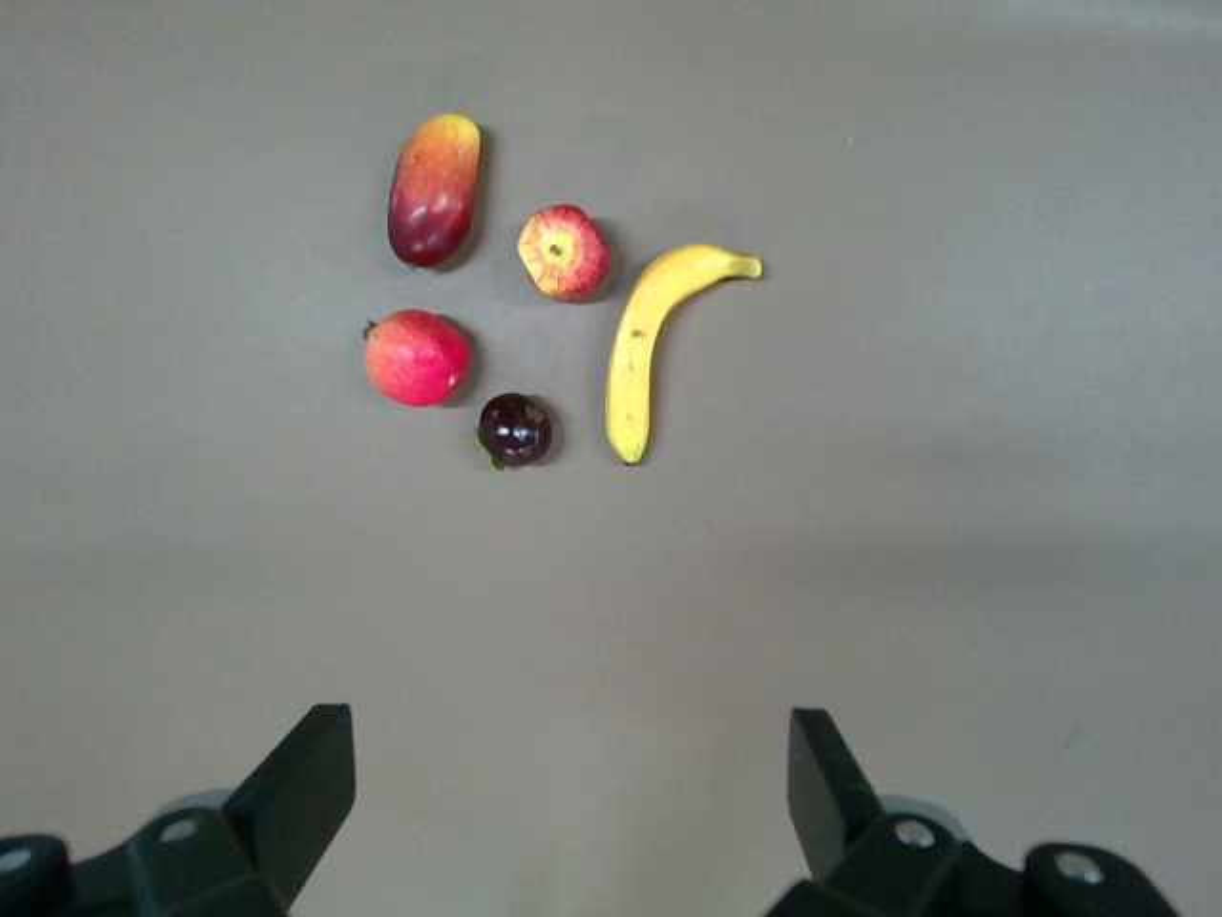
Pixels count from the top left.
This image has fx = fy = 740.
If this photo were turned upside down, would the banana show up to the right or left of the round red fruit at (417,354)? Answer in JSON. -> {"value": "left"}
If the image were flipped top-to-bottom, would the round red fruit at (417,354) lie to the left or right of the banana? Answer in JSON. -> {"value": "left"}
